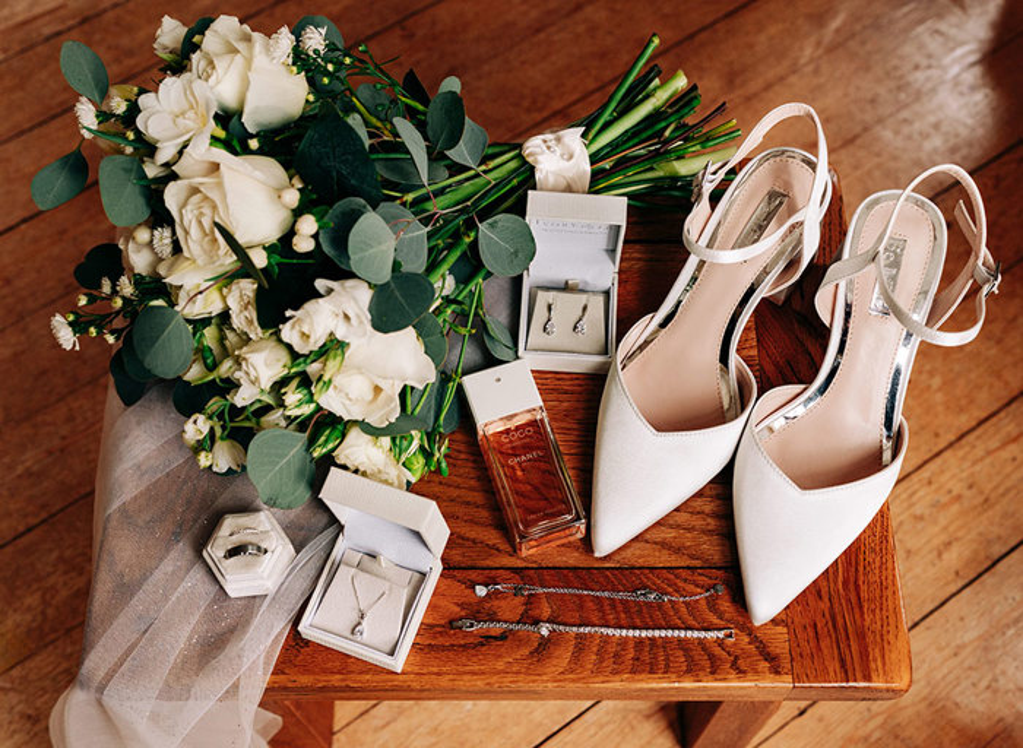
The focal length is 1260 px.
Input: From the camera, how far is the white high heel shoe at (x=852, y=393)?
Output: Approximately 31.6 inches
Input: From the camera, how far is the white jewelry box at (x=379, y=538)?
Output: Approximately 29.0 inches
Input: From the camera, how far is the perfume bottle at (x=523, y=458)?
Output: Approximately 30.6 inches
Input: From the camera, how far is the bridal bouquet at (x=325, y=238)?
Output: Approximately 25.8 inches
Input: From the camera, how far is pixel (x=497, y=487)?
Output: Approximately 30.3 inches
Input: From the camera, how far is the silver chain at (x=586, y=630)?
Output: Approximately 29.1 inches
